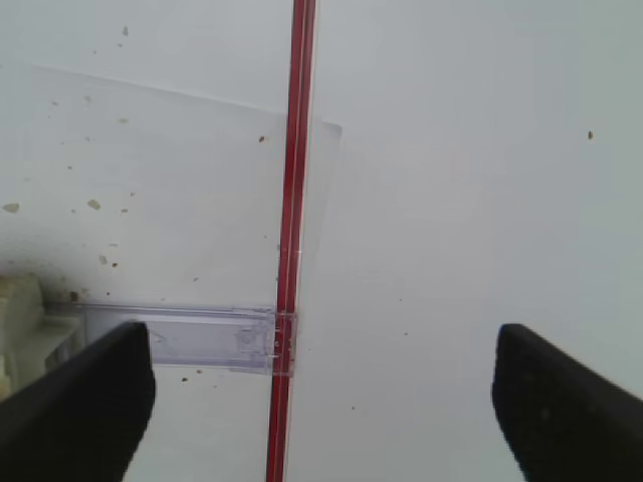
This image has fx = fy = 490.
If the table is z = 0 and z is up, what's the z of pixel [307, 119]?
0.0 centimeters.

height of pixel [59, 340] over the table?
2.6 centimeters.

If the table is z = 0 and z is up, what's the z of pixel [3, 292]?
5.3 centimeters.

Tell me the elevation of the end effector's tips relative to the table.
14.9 centimeters.

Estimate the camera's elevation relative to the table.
25.4 centimeters.

